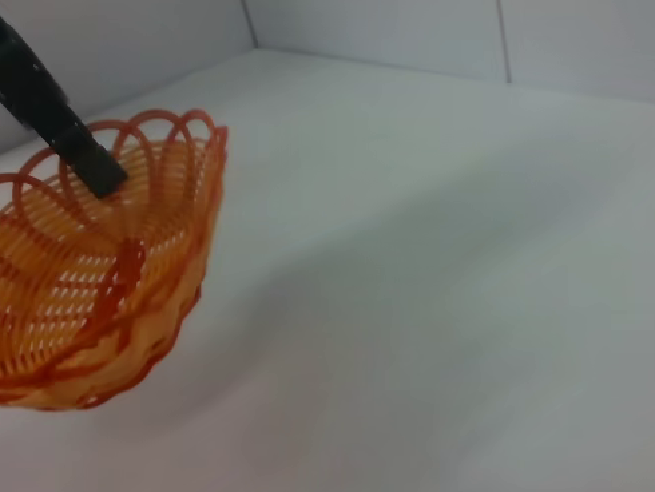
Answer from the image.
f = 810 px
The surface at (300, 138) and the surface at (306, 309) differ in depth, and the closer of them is the surface at (306, 309).
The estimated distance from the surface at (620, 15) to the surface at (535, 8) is 7.3 cm.
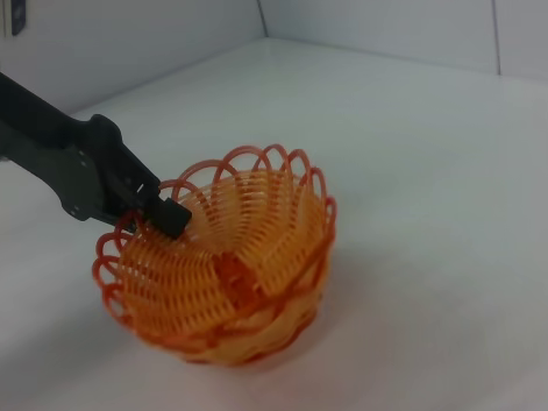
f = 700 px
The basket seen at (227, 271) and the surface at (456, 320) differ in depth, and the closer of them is the surface at (456, 320).
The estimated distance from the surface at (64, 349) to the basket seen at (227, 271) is 10.5 cm.
